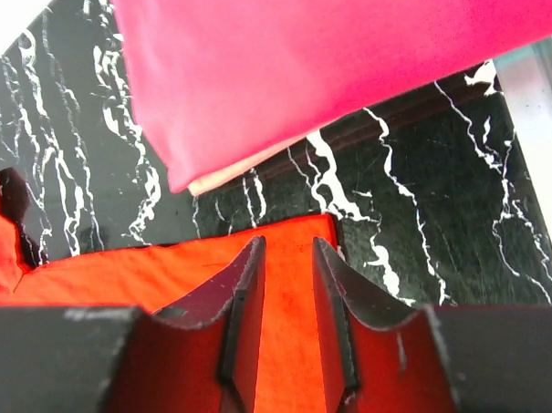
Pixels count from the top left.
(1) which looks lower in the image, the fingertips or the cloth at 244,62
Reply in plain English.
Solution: The fingertips are lower in the image.
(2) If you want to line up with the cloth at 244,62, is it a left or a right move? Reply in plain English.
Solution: In this image, the cloth at 244,62 sits on the gripper's left.
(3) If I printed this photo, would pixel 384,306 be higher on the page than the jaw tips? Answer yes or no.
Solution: No.
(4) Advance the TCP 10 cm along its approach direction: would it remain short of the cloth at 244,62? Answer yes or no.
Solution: no
